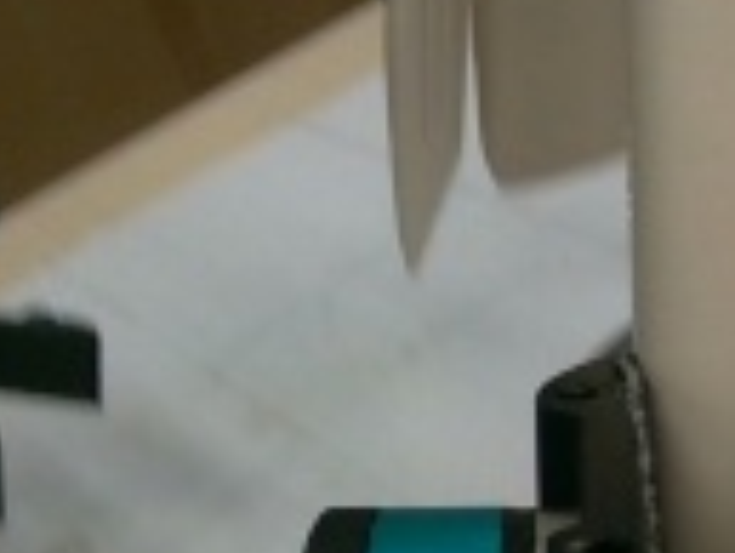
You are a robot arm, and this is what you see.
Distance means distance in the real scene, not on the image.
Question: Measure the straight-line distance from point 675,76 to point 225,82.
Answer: The distance is about 2.133 meters.

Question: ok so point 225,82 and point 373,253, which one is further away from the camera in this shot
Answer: I think point 225,82.

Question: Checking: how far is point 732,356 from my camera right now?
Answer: Roughly 0.089 meters.

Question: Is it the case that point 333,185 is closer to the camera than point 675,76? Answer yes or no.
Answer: no

